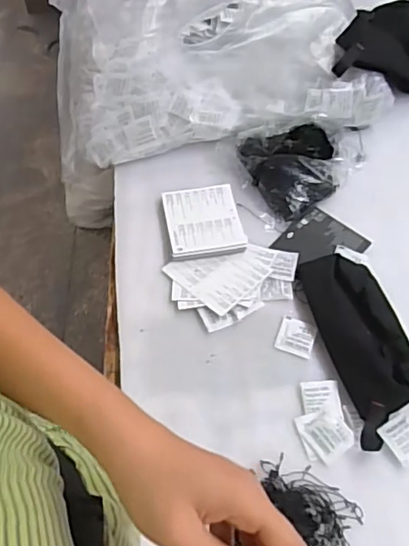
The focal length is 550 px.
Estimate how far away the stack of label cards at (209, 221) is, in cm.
68.2
